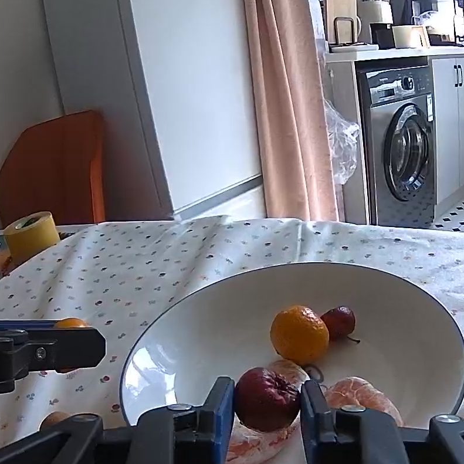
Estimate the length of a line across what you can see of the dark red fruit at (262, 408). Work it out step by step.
Physical span ≈ 1.8 cm
Edge pixels: (252, 428), (279, 375)
Apparent span = √((279 - 252)² + (428 - 375)²) = 59 px
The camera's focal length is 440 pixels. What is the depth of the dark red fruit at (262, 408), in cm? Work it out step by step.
Depth = focal length × physical span / apparent span = 440 × 1.8 / 59 = 13.4 cm
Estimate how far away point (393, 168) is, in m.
1.73
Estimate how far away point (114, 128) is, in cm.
107.8
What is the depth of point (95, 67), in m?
1.02
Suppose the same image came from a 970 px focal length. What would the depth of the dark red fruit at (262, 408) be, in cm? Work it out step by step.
Depth = focal length × physical span / apparent span = 970 × 1.8 / 59 = 29.6 cm
